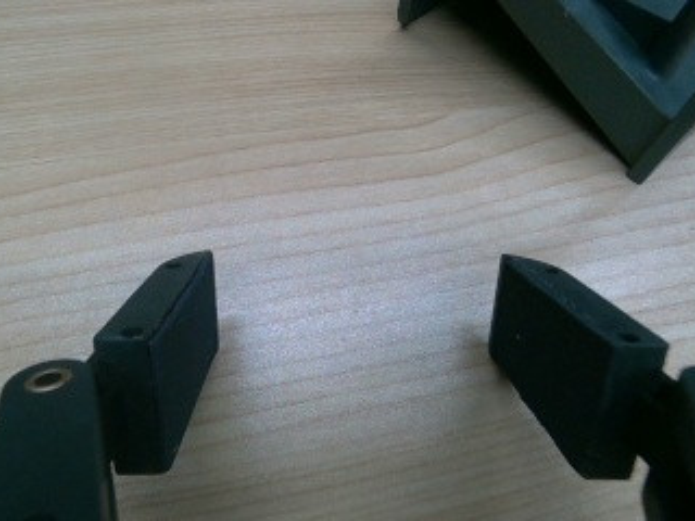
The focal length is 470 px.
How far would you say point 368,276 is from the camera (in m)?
0.120

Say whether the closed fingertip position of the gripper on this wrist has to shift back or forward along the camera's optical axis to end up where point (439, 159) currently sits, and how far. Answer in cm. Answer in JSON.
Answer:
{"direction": "forward", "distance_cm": 2.6}

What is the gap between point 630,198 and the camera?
5.45 inches

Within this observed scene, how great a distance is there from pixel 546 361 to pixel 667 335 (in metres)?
0.059

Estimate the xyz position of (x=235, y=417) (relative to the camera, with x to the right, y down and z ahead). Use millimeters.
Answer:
(-24, 34, 101)

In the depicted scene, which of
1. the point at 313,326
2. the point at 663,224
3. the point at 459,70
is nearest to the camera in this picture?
the point at 313,326

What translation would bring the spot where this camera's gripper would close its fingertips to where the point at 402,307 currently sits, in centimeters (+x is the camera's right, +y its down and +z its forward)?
(1.3, 0.4, 0.3)

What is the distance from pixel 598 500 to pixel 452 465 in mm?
30

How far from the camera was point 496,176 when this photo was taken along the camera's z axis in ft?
0.454

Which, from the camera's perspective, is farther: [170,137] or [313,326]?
[170,137]

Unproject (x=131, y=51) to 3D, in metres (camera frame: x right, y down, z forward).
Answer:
(-0.073, -0.071, 0.154)

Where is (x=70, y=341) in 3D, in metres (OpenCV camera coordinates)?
(-0.065, 0.019, 0.105)

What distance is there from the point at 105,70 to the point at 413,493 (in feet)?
0.503

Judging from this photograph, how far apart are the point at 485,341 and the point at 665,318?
46 mm

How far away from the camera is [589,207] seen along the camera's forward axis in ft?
0.445

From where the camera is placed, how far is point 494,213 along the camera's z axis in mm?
132

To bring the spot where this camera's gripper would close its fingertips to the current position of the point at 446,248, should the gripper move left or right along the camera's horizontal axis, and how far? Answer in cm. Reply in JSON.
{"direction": "right", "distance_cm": 2.5}

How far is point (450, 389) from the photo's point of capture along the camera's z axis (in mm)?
108

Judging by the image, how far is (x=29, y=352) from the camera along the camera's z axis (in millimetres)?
103

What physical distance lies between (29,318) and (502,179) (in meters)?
0.130

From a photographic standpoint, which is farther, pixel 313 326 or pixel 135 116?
pixel 135 116

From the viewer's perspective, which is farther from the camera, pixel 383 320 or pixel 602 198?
pixel 602 198

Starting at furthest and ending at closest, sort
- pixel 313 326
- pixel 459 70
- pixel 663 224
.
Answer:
pixel 459 70
pixel 663 224
pixel 313 326

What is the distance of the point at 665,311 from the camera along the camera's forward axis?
0.122 metres

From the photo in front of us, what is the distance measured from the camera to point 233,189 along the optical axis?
12.9 cm

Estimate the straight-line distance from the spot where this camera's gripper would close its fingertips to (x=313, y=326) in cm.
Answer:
1.2
